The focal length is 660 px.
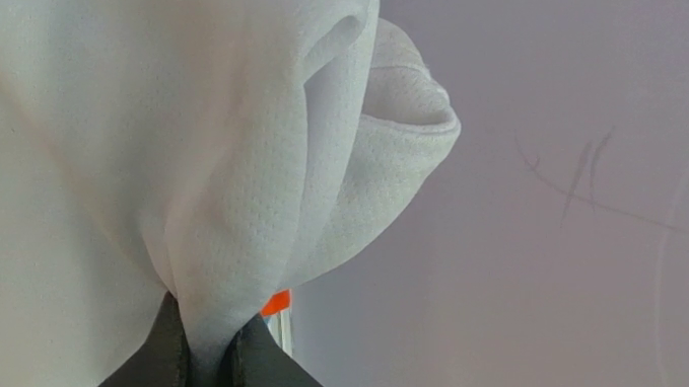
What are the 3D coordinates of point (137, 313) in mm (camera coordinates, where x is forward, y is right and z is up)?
(169, -56, -32)

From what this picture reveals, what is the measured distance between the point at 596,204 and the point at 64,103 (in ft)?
0.974

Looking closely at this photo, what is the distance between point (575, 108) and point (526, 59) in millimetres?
43

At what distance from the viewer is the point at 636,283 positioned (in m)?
0.354

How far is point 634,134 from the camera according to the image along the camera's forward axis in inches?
14.07

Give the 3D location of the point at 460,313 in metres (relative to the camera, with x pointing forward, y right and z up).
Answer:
(0.425, 0.069, -0.075)

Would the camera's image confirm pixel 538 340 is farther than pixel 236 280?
Yes

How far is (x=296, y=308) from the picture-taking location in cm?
51.6

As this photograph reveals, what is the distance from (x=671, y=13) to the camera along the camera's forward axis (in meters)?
0.347

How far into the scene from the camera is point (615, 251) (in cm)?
36.2

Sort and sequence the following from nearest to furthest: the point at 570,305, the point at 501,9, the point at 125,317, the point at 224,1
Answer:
the point at 224,1, the point at 125,317, the point at 570,305, the point at 501,9

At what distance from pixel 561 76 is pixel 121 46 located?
0.293m

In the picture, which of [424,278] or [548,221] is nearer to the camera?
[548,221]

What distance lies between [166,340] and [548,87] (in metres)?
0.330

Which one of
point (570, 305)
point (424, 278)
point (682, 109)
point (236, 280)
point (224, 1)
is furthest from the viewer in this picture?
point (424, 278)

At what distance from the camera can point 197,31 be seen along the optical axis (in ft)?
0.464

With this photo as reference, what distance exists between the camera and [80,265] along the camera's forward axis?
167mm

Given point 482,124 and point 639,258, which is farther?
point 482,124

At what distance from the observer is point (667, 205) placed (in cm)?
34.6

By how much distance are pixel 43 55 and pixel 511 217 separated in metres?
0.311

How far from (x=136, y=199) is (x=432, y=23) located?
0.327 m

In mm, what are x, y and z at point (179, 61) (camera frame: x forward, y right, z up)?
(144, -37, 30)

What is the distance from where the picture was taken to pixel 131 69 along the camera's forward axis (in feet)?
0.480
